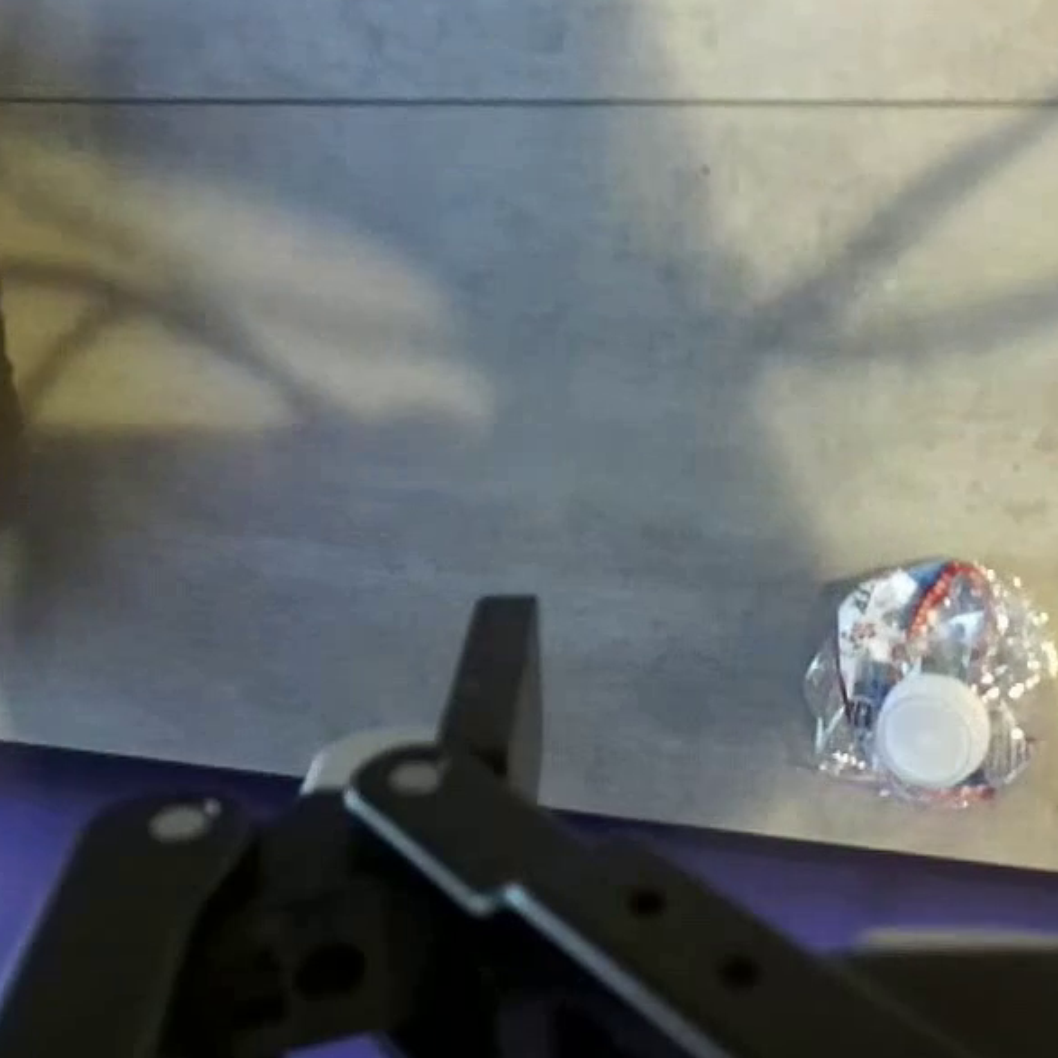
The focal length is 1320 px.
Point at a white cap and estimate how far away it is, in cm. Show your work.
Position in the image: (930, 741)
Opposite edges: (926, 788), (939, 675)
Span in pixels = sqrt((939 - 926)^2 + (788 - 675)^2) = 114 px
Real span: about 3.0 cm
Distance from the camera = focal length * real span / span in pixels = 1320 * 3.0 / 114 = 34.7 cm
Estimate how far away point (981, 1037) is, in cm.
8.7
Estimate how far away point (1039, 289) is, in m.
0.357
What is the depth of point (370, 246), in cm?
39.6
